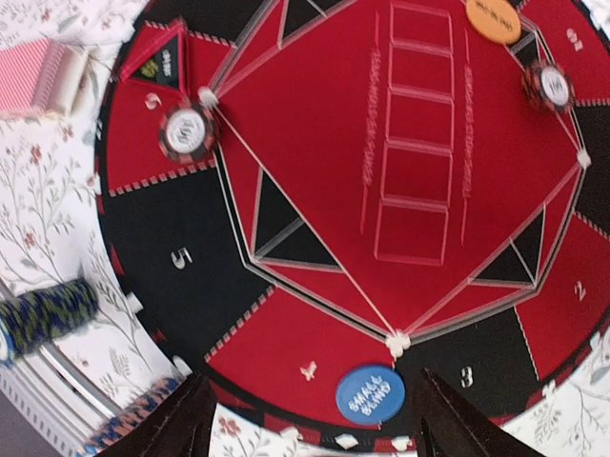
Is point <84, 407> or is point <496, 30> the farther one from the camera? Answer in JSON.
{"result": "point <84, 407>"}
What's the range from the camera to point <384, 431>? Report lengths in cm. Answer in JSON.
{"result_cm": 20.1}
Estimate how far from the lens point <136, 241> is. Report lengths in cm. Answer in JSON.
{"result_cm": 20.9}
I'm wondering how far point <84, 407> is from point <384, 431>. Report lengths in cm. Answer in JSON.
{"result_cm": 26.4}
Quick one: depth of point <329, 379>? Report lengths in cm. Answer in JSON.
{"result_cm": 20.3}
